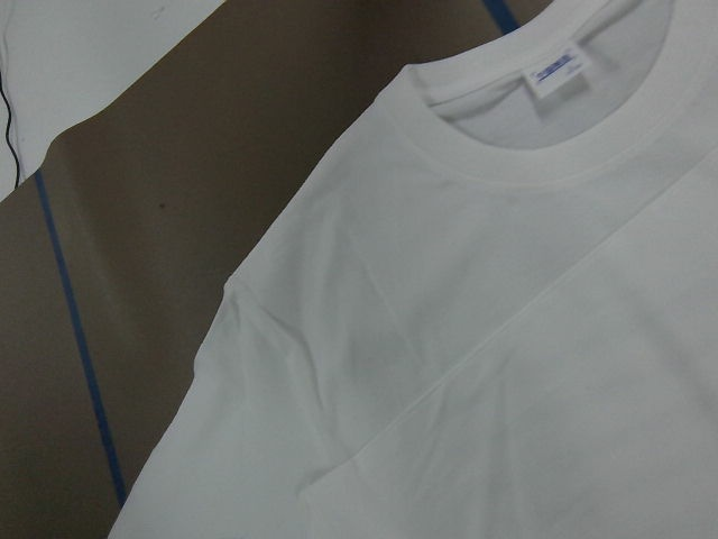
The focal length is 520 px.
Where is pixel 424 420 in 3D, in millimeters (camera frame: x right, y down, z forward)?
(37, 89, 303)

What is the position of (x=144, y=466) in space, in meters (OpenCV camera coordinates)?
(-0.162, 0.149, 0.389)

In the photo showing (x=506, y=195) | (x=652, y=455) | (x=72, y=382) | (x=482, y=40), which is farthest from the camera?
(x=72, y=382)

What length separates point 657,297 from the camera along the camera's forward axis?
0.847 ft

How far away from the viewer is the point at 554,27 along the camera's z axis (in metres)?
0.295

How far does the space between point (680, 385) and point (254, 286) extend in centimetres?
26.1

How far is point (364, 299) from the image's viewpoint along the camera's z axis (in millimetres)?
329

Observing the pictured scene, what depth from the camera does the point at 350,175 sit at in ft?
1.118

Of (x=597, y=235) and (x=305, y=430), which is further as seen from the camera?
(x=305, y=430)

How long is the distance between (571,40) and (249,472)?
0.333 meters

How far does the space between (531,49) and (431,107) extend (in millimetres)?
65

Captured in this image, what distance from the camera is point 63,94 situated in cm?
64.5

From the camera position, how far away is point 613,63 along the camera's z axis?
278 mm

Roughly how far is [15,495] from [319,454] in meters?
0.308

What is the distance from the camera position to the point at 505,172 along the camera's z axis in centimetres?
29.5

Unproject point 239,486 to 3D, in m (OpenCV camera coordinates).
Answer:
(-0.082, 0.149, 0.353)

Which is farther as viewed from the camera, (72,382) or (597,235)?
(72,382)

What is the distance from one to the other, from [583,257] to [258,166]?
0.227m

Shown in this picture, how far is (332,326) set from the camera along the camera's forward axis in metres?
0.336

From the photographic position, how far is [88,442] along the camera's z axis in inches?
16.42

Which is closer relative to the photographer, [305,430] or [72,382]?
[305,430]

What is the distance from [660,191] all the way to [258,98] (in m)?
0.270

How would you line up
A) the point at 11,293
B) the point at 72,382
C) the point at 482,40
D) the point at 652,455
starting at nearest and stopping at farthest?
1. the point at 652,455
2. the point at 482,40
3. the point at 72,382
4. the point at 11,293
